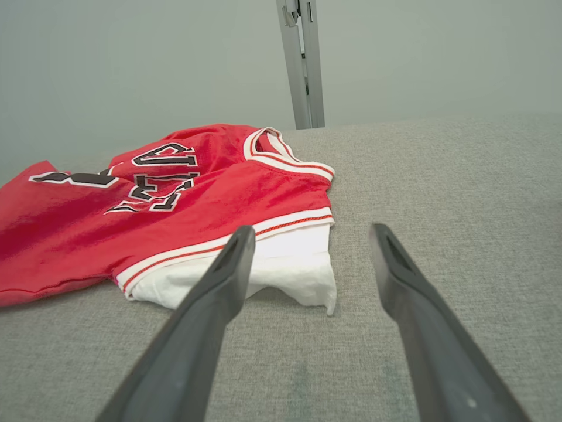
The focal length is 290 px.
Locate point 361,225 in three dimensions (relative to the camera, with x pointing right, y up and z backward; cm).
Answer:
(6.4, -1.1, -22.7)

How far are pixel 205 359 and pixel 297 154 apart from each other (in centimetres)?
29.3

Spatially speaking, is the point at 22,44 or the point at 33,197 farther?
the point at 22,44

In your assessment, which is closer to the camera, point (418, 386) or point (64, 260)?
point (418, 386)

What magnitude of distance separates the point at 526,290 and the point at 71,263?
326 millimetres

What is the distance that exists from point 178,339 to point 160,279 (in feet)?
0.441

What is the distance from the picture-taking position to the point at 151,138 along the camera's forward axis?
80.0 cm

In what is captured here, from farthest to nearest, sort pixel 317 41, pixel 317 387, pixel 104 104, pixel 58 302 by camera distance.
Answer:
pixel 104 104, pixel 317 41, pixel 58 302, pixel 317 387

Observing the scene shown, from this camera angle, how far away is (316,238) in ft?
0.704

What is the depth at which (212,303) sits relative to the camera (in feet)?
0.247

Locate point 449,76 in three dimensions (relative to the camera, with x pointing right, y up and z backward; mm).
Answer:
(369, 295, -600)

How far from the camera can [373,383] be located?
0.474 feet

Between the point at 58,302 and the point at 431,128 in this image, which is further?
the point at 431,128

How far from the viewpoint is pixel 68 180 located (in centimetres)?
26.4

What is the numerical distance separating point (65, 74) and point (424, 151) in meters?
0.847

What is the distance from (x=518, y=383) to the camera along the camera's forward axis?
0.432 ft

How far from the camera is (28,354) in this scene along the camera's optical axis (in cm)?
19.3

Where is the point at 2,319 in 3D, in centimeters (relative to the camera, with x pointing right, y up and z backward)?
(-20.6, -8.0, -21.8)

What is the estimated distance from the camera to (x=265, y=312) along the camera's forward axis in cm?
18.4

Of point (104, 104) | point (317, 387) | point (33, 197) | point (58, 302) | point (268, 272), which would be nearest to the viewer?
point (317, 387)

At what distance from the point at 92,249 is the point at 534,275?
1.083ft

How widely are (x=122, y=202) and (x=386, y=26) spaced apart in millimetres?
590

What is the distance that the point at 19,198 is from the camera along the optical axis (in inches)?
10.06
